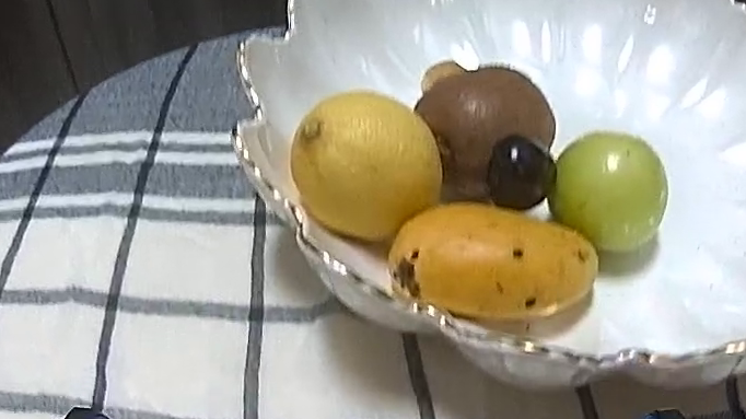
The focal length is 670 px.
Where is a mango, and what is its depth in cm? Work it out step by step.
Location: (491, 263)
Endpoints: (394, 239), (591, 294)
Apparent span = sqrt((591 - 394)^2 + (294 - 239)^2) = 205 px
Actual span ≈ 7.2 cm
Distance from the camera = focal length * actual span / apparent span = 670 * 7.2 / 205 = 23.5 cm
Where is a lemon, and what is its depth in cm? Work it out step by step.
Location: (366, 165)
Endpoints: (309, 111), (414, 216)
Apparent span = sqrt((414 - 309)^2 + (216 - 111)^2) = 148 px
Actual span ≈ 5.2 cm
Distance from the camera = focal length * actual span / apparent span = 670 * 5.2 / 148 = 23.5 cm
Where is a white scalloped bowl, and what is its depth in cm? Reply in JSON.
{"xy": [731, 97], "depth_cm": 31.5}
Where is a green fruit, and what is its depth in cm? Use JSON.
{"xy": [609, 189], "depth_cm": 24.0}
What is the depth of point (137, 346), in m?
0.253
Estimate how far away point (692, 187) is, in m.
0.296
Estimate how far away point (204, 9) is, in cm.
79.6
